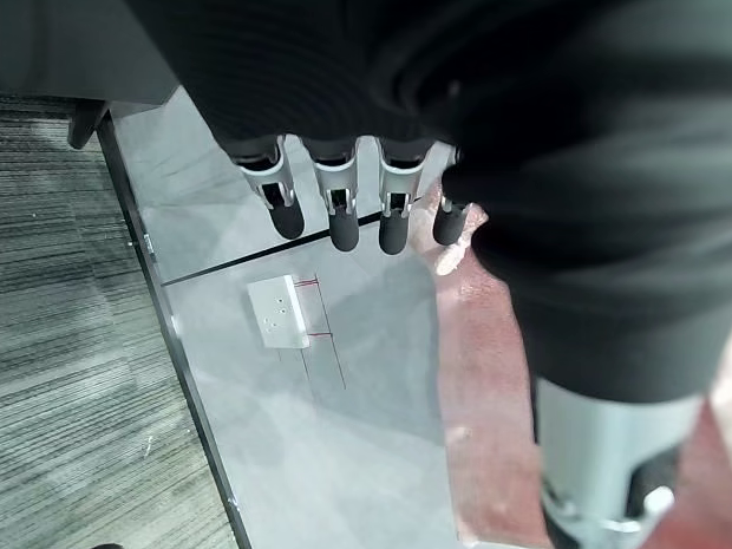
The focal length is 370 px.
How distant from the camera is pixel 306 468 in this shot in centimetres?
50.7

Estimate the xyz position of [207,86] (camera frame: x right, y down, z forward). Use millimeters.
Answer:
(-32, -38, 79)

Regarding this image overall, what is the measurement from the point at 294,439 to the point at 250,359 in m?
0.133

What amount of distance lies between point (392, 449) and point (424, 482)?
45mm

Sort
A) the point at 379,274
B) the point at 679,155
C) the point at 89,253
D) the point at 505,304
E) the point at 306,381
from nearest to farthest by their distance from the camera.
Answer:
1. the point at 679,155
2. the point at 505,304
3. the point at 379,274
4. the point at 306,381
5. the point at 89,253

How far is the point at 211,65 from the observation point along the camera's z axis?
2.85 inches

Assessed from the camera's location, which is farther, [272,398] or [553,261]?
[272,398]

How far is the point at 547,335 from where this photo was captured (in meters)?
0.072

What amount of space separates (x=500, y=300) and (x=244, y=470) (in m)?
0.594

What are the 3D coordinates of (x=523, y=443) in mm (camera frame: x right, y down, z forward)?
(117, 126, 265)

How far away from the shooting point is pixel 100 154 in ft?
2.118

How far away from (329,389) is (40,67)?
416 mm

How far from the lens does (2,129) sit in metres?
0.566

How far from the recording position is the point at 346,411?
0.429 m

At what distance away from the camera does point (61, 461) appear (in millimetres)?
565

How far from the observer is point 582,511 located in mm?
89

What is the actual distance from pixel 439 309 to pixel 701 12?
26.7 centimetres

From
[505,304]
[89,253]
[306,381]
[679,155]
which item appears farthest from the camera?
[89,253]

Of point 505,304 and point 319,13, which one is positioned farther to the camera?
point 505,304

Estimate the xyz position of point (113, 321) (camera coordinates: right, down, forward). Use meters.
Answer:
(-0.423, 0.081, 0.632)

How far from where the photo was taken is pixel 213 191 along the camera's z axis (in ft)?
1.692

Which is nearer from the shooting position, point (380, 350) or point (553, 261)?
point (553, 261)

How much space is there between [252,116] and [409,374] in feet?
1.014
